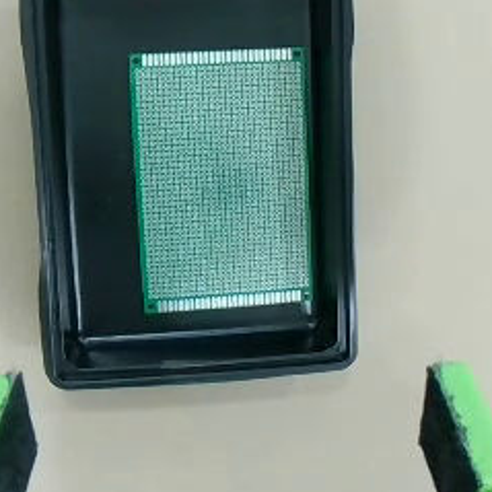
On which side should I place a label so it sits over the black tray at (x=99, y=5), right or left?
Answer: Left
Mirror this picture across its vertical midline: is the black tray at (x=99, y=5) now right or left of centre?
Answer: Right
